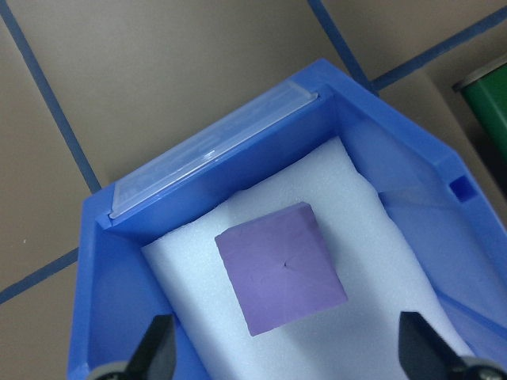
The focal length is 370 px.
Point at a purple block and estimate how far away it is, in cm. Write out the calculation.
Pixel: (275, 255)
Edge pixels: (261, 217), (299, 317)
Apparent span = √((299 − 261)² + (317 − 217)²) = 107 px
True span ≈ 6.0 cm
Distance from the camera = focal length × true span ÷ apparent span = 370 × 6.0 ÷ 107 = 20.7 cm
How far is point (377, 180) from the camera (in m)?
0.24
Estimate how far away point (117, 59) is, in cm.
32.0
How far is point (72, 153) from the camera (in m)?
0.32
